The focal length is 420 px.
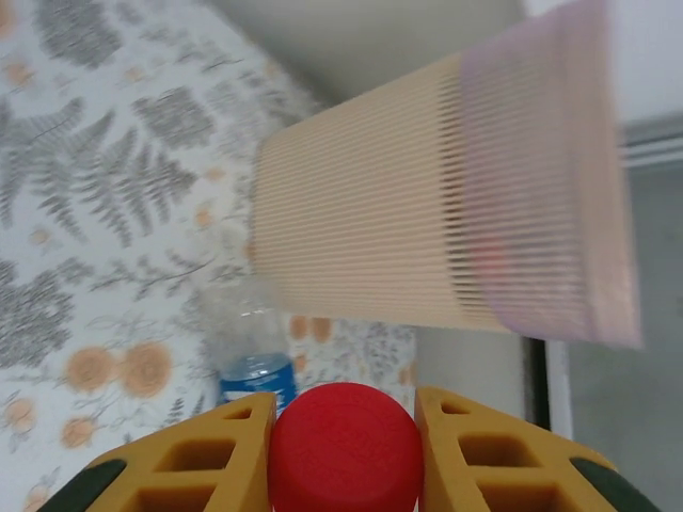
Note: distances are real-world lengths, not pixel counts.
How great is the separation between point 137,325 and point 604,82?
0.34m

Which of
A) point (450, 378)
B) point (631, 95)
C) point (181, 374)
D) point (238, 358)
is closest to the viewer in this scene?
point (181, 374)

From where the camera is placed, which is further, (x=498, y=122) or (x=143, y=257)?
(x=143, y=257)

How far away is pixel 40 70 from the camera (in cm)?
26.7

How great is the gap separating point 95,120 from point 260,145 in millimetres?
166

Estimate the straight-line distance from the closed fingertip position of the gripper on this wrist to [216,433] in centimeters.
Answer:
3.1

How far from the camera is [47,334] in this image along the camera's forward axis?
257 millimetres

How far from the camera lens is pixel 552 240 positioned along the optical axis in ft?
0.78

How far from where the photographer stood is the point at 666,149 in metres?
0.60

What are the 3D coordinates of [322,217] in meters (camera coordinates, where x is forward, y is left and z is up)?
(0.345, 0.012, 0.032)

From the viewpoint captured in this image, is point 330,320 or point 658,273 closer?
point 330,320

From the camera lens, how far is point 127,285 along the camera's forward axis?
30.2 centimetres

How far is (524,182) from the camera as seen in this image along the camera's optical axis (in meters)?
0.25

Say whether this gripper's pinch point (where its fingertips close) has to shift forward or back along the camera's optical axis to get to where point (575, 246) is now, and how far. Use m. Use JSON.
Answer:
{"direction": "forward", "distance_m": 0.138}

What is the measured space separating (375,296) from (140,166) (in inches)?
8.08

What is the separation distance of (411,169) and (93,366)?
0.26 metres

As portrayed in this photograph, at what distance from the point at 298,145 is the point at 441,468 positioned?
35.4cm

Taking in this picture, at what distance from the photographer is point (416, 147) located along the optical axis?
0.30m

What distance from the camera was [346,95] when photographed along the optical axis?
23.12 inches

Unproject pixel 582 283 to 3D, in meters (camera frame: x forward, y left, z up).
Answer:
(0.235, -0.138, -0.015)

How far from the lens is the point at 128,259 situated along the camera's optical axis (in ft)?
1.00

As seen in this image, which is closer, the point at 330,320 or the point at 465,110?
the point at 465,110

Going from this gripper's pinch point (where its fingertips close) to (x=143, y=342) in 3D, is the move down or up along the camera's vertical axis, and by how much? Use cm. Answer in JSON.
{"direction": "down", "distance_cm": 2.9}

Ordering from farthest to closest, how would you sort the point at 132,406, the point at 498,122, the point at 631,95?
1. the point at 631,95
2. the point at 132,406
3. the point at 498,122

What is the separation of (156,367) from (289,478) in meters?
0.27

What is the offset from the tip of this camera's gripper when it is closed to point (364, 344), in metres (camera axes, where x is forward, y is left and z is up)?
(0.466, -0.035, -0.082)

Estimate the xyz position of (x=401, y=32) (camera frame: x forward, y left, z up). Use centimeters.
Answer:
(47.5, -7.4, 25.5)
